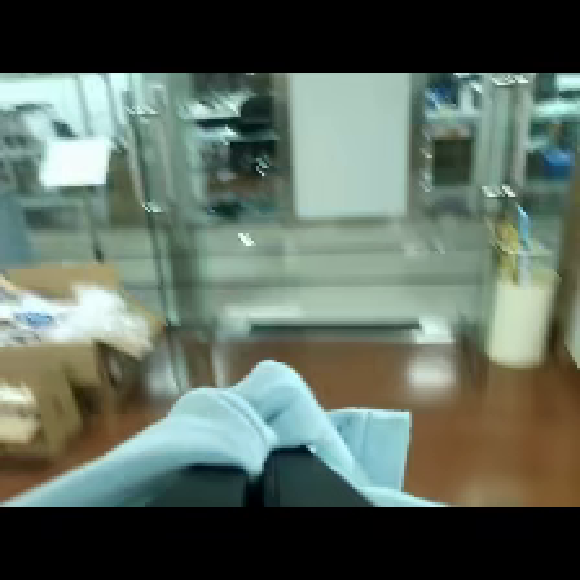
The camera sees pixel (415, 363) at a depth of 5.5 feet.
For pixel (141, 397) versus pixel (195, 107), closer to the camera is pixel (141, 397).
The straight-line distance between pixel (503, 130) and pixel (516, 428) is 2.6 feet.
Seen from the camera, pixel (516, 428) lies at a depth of 4.6 feet.
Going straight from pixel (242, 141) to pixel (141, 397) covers 3.2 feet.
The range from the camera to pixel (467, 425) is 4.7 feet.
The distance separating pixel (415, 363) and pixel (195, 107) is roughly 3.7 feet.
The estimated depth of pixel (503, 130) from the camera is 5.2 feet.
